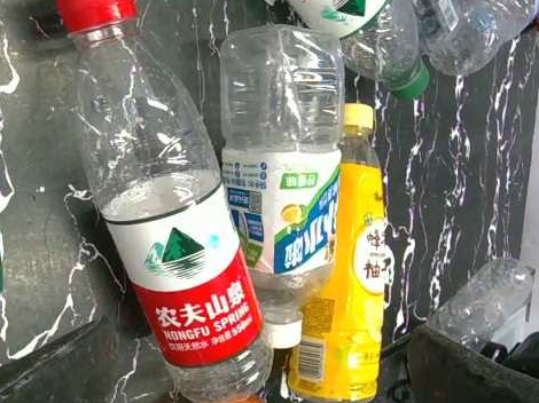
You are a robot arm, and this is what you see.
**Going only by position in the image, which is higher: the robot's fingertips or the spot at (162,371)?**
The robot's fingertips are higher in the image.

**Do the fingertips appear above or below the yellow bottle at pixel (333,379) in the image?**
In the image, the fingertips are above the yellow bottle at pixel (333,379).

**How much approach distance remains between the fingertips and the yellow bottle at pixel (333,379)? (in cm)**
8.1 cm along the approach axis.

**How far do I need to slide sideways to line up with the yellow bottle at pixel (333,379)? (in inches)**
About 1.9 in right.

